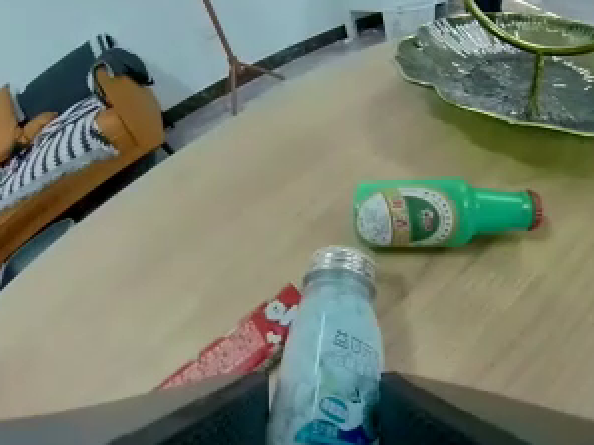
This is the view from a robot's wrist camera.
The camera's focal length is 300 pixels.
quick check: the tiered green leaf-shaped dish stand or the green bottle closer to cam? Answer: the green bottle
width of the green bottle? Answer: 3.3 cm
Looking at this photo, what's the depth of the red packet? Answer: 13.8 cm
